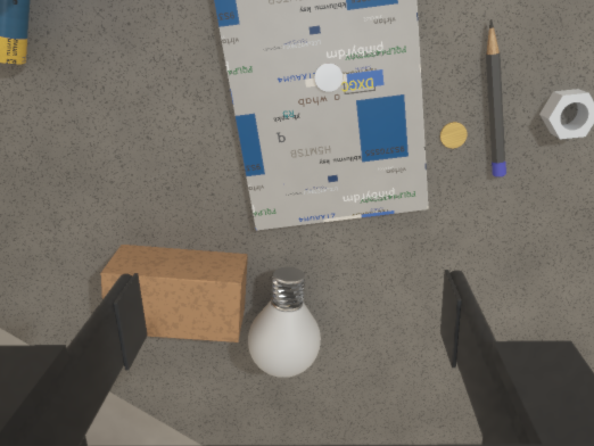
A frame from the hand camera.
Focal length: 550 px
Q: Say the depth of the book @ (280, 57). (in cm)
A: That's 37.9 cm.
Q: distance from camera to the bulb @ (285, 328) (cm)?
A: I'd estimate 42.0 cm.
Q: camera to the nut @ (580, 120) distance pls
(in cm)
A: 39.2 cm from the camera.
